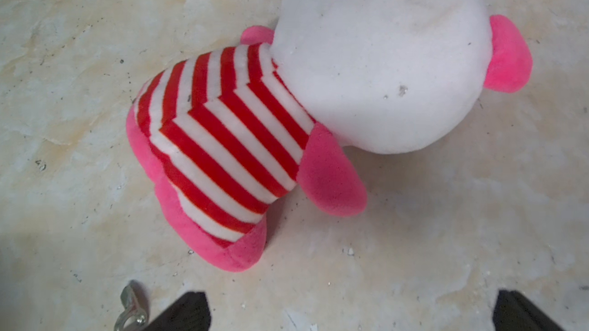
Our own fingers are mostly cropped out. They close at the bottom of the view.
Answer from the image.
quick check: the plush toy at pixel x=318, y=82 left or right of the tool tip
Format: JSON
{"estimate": "left"}

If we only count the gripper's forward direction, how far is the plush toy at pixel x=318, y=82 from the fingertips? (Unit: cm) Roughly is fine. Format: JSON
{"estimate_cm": 7}

